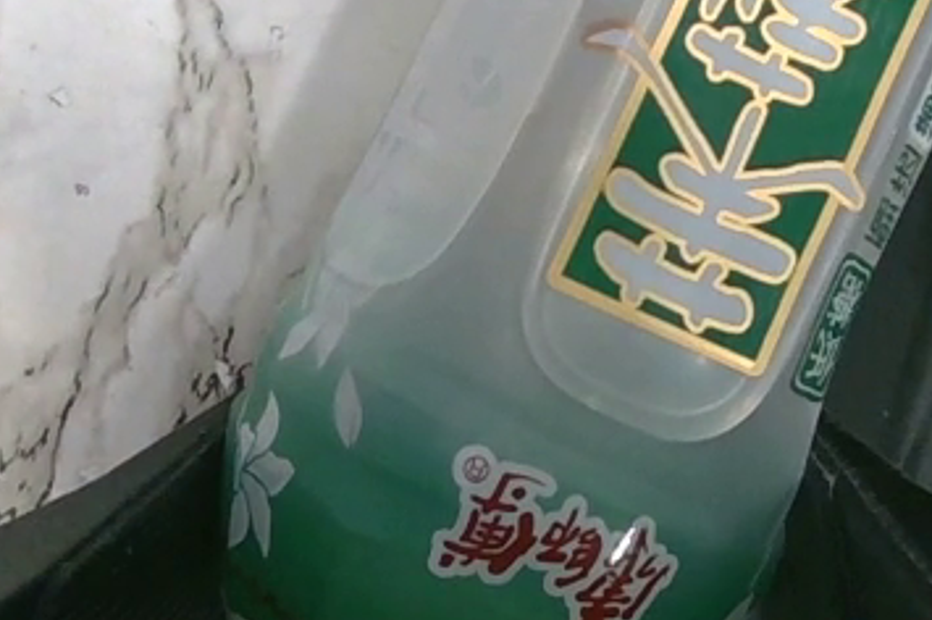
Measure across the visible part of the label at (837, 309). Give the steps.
Actual size ~ 1.4 cm
Endpoints: (805, 395), (857, 257)
Apparent size = sqrt((857 - 805)**2 + (395 - 257)**2) = 147 px
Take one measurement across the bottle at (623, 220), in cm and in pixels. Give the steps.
Actual size ~ 4.9 cm
Endpoints: (392, 113), (847, 325)
Apparent size = sqrt((847 - 392)**2 + (325 - 113)**2) = 502 px
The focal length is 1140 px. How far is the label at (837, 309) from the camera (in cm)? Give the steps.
Distance = focal length * actual size / apparent size = 1140 * 1.4 / 147 = 10.9 cm
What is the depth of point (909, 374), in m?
0.191
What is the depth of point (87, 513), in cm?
9.9
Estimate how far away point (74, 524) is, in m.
0.097
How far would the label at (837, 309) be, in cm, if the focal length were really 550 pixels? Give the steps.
Distance = focal length * actual size / apparent size = 550 * 1.4 / 147 = 5.2 cm
